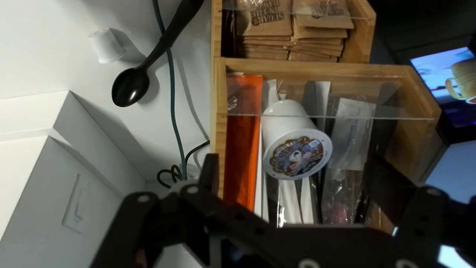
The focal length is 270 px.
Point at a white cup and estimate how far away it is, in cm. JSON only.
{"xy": [298, 145], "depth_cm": 18.8}
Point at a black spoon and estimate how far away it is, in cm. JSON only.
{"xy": [131, 82], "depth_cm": 54.0}
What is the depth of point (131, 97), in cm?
56.2
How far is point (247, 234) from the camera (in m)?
0.083
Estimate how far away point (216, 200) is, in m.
0.105
